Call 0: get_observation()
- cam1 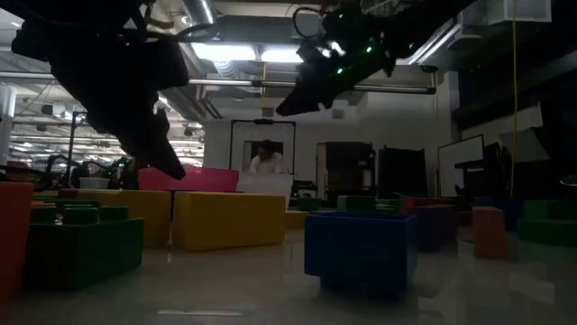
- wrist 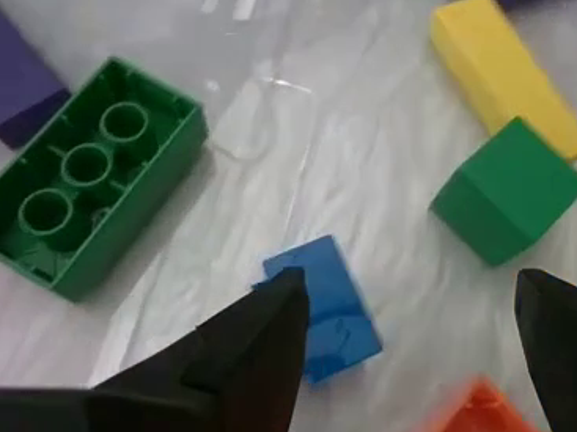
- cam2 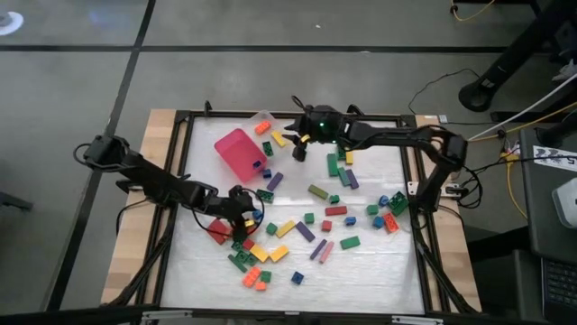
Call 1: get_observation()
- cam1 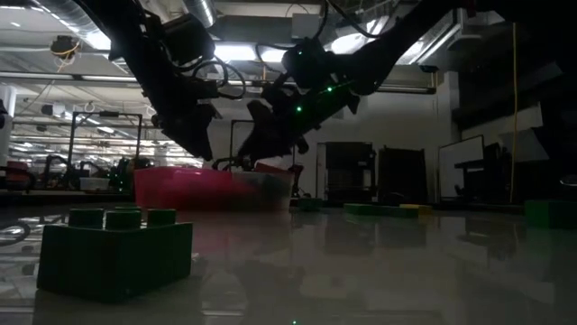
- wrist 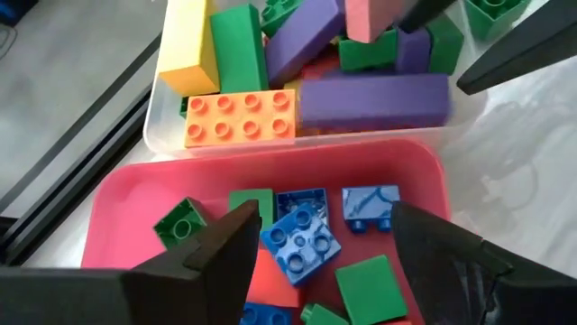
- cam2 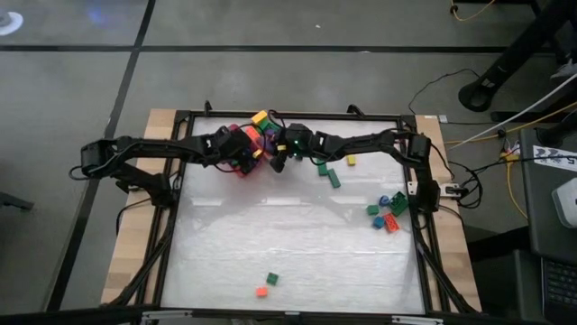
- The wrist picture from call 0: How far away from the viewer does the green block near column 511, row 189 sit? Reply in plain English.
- The camera is 140 millimeters from the green block near column 511, row 189.
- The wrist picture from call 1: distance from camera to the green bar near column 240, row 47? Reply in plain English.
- 189 millimeters.
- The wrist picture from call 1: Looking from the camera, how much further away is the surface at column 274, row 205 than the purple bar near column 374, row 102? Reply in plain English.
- 28 millimeters.
